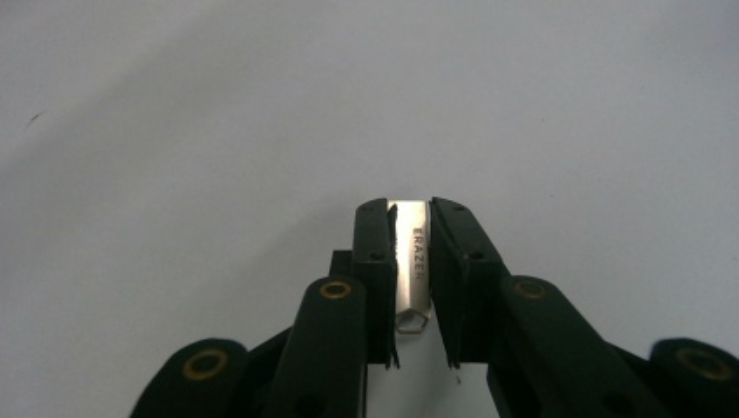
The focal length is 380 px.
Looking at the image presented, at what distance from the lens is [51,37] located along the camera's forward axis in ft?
0.453

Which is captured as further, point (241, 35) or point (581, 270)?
point (241, 35)

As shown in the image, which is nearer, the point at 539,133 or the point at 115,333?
the point at 115,333

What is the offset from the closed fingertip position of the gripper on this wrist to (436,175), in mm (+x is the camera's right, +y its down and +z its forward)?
(13, -19, 14)

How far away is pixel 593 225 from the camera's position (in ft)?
0.406

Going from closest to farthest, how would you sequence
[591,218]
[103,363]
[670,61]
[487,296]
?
1. [487,296]
2. [103,363]
3. [591,218]
4. [670,61]

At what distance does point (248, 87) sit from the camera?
0.443 ft

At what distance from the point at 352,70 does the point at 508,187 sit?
7.0 cm

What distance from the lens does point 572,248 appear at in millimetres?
121

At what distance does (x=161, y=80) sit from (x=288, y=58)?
4.6 centimetres

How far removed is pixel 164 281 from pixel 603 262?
0.442 ft

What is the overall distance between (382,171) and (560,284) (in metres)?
0.066

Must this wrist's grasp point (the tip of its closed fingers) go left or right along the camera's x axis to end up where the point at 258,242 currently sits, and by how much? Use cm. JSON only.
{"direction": "left", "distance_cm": 4.4}

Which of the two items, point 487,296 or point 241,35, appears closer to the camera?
point 487,296

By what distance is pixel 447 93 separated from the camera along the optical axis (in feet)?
0.456

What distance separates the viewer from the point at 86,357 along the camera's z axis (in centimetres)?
10.2

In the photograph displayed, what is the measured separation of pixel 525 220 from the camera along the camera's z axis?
12.3 cm

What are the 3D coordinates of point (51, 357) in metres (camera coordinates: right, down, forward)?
(-0.086, 0.040, 0.101)

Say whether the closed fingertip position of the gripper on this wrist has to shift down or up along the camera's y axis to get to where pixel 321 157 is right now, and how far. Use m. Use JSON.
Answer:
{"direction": "up", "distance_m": 0.025}

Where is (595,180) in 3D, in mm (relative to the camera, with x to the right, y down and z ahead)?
(77, -10, 129)

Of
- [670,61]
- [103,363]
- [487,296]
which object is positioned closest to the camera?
[487,296]

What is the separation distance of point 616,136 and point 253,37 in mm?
139

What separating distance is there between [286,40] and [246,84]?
0.080ft

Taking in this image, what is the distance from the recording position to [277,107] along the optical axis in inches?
5.24

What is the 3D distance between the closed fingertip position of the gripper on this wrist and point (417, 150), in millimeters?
33

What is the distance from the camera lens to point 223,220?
4.63 inches

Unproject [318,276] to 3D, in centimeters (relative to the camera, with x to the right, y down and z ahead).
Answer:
(-1.6, 2.0, 11.3)
